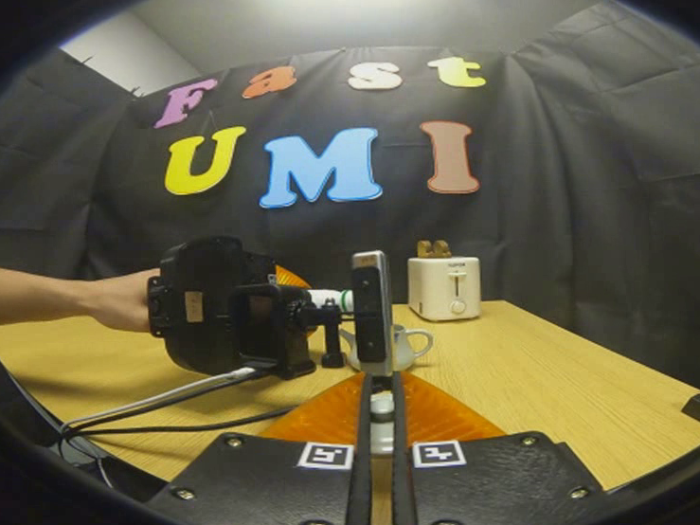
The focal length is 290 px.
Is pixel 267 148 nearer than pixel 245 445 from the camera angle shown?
No

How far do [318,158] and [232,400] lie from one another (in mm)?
764

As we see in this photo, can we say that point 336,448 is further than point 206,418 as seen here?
No

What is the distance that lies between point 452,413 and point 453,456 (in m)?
0.04

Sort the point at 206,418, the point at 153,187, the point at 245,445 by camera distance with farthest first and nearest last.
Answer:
the point at 153,187, the point at 206,418, the point at 245,445

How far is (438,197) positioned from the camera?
30.26 inches

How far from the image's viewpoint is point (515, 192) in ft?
2.37

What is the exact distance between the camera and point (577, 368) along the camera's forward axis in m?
0.25

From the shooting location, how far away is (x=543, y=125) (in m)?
0.66

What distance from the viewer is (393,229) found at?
784 mm

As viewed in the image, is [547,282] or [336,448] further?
[547,282]

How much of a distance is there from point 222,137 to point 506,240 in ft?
3.37

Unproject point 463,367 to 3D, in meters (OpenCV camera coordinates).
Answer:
(0.147, 0.152, 0.327)

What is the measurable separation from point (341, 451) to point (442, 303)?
528mm

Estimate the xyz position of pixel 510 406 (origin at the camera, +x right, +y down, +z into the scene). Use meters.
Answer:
(0.155, 0.155, 0.209)

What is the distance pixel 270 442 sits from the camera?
0.07m

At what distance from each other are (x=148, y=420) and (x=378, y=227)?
28.73 inches

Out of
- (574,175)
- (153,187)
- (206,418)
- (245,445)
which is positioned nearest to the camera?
(245,445)

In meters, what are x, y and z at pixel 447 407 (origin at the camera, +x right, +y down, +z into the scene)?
(0.039, 0.066, 0.097)

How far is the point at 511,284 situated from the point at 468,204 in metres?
0.29

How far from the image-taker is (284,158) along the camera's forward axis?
0.82 metres

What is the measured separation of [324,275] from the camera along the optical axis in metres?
0.81

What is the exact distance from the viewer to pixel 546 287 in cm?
68.7
